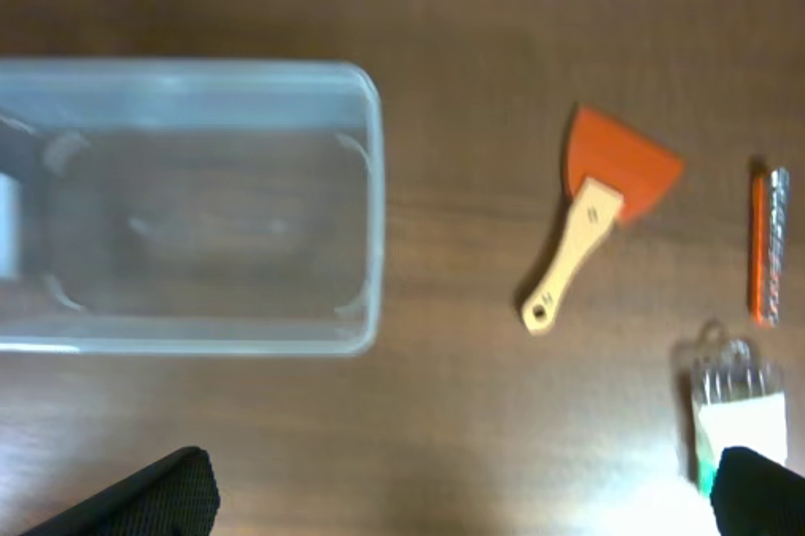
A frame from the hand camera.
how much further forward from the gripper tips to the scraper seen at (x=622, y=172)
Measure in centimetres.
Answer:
35.0
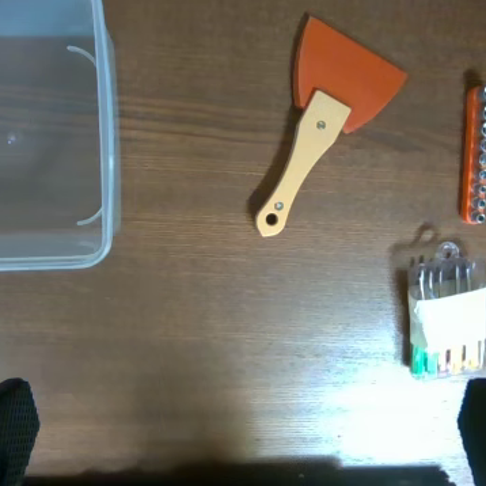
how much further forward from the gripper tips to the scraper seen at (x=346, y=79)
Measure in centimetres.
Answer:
32.7
